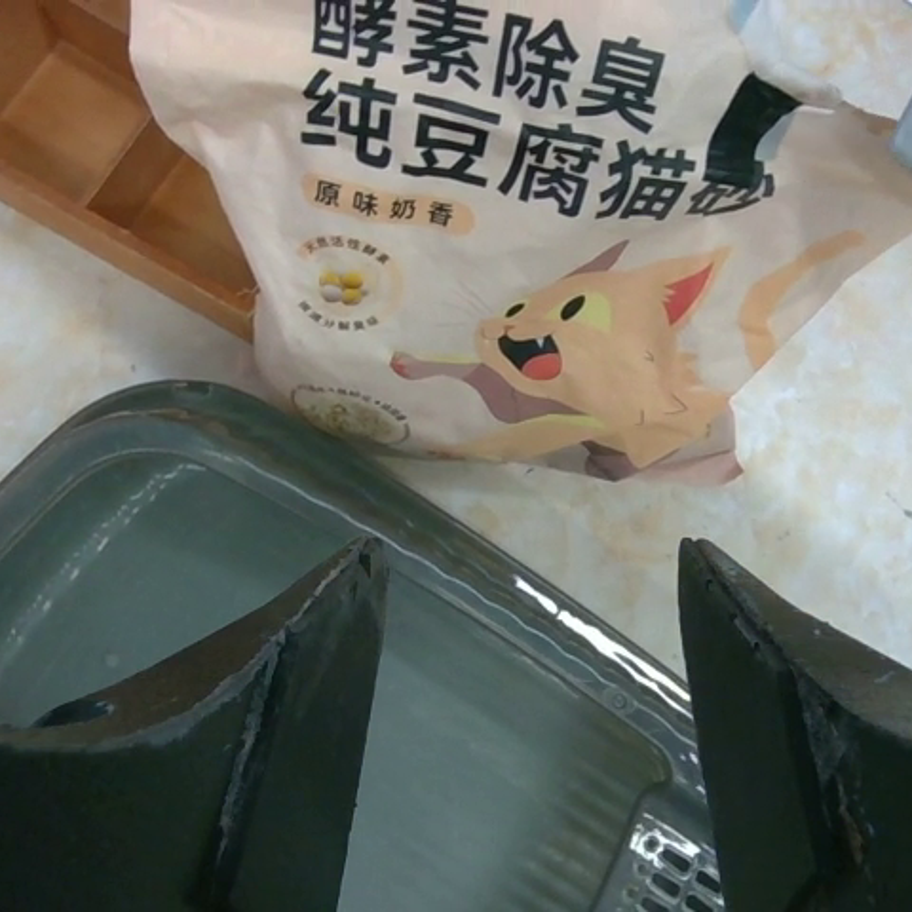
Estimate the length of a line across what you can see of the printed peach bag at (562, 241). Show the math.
Actual size ≈ 23.6 cm
Edge pixels: (242, 241), (897, 241)
Size in pixels = 897 - 242 = 655 px
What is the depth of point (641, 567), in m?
0.424
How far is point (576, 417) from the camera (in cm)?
33.7
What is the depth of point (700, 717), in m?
0.131
